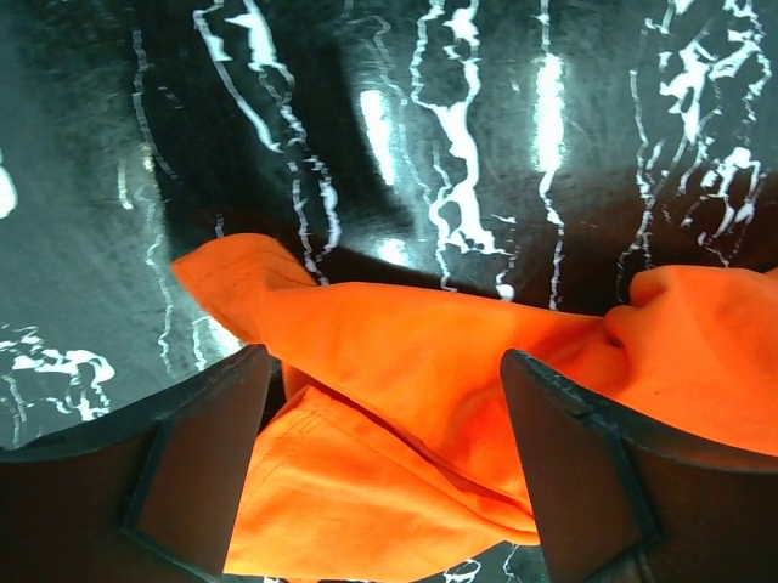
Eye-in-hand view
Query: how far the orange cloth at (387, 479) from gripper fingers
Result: About 2.9 in.
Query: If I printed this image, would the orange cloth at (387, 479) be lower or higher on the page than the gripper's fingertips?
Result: Lower.
